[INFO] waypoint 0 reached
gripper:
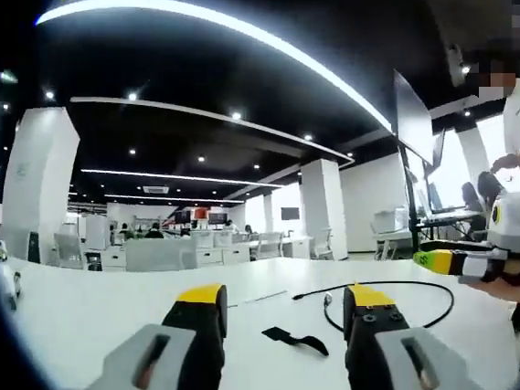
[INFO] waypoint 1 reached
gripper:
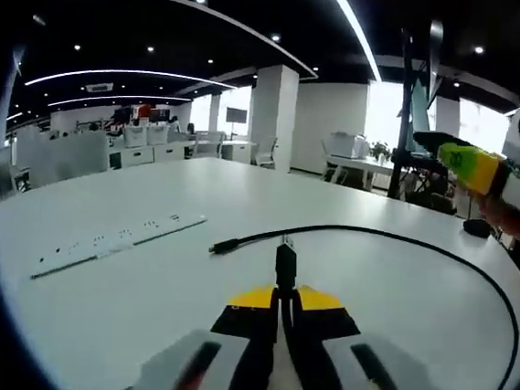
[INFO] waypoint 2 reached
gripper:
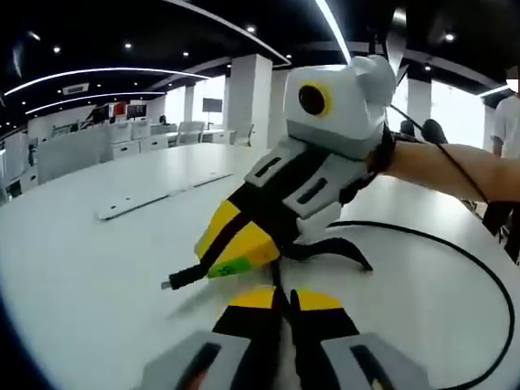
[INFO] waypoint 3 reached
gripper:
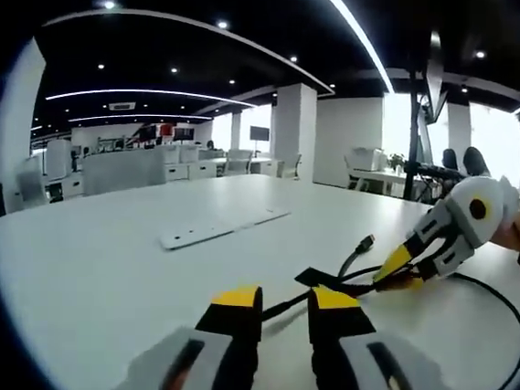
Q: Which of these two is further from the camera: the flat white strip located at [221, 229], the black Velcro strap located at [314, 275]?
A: The flat white strip
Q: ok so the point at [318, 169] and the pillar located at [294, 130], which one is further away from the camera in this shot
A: The point at [318, 169]
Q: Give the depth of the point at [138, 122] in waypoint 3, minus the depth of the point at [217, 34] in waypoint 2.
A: 2.59m
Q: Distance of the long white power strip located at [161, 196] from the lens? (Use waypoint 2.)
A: Approximately 0.29m
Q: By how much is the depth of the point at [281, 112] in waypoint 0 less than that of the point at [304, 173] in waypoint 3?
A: 1.42m
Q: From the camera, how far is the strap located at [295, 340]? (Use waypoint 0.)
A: Approximately 0.25m
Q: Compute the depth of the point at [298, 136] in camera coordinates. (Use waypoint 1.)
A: Approximately 5.06m
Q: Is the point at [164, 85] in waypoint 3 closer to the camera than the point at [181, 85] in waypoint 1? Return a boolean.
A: True
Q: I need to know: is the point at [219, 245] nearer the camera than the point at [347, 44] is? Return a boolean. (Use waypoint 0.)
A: False
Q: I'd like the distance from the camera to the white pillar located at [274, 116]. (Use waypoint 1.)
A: Approximately 3.86m
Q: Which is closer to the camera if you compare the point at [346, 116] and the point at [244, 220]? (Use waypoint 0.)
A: The point at [346, 116]
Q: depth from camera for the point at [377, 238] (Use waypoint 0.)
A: Approximately 1.95m
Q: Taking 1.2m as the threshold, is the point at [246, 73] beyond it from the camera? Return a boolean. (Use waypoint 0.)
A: True
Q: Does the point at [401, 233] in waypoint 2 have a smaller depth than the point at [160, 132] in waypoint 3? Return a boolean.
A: True
